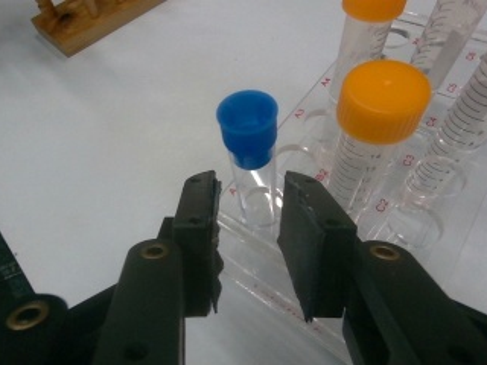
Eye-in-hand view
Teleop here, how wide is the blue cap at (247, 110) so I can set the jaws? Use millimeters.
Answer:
12 millimeters
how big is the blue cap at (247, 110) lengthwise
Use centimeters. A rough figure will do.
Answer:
2 centimeters
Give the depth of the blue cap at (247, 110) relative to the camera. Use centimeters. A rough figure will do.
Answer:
7 centimeters
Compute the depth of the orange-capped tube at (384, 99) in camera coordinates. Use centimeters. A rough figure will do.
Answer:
8 centimeters
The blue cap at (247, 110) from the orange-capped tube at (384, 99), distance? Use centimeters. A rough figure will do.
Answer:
3 centimeters
